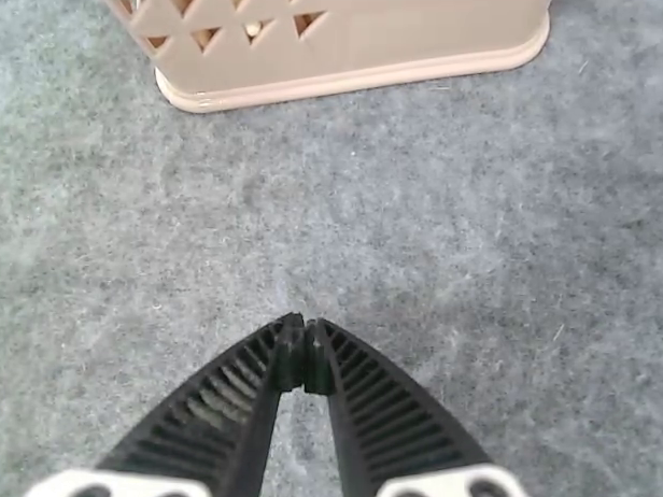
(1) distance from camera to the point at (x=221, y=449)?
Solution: 3.2 inches
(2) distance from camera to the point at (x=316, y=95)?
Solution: 7.1 inches
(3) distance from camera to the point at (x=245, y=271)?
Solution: 6.5 inches
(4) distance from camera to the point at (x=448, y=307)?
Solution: 6.1 inches
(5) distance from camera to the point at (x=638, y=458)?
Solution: 5.4 inches
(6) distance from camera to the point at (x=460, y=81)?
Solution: 7.0 inches
